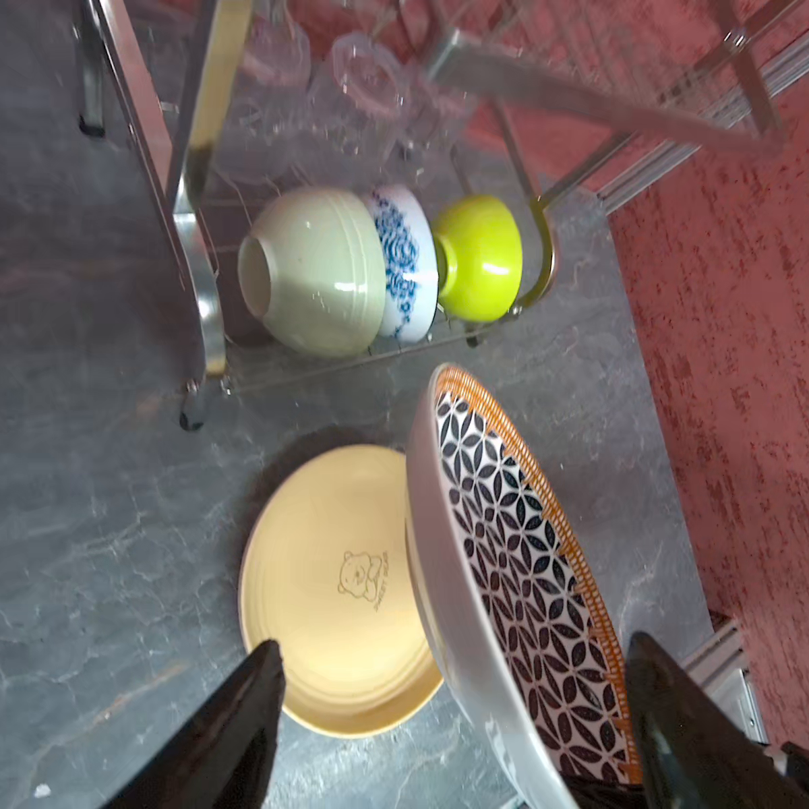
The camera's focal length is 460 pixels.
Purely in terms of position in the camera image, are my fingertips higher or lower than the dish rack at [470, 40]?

In the camera image, the fingertips appear lower than the dish rack at [470, 40].

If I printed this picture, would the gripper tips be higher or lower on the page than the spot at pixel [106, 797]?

The gripper tips are higher in the picture.

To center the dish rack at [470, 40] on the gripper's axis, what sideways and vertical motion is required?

Go 0.5 centimeters right and 10.9 centimeters up.

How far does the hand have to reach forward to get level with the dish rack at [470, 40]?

6.1 centimeters in the pointing direction.

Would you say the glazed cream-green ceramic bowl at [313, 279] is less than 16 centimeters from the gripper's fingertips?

No.

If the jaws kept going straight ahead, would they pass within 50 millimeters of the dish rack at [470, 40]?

No.

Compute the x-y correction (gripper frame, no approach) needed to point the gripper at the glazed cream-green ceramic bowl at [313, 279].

You'd move 8.2 centimeters left and 2.6 centimeters up.

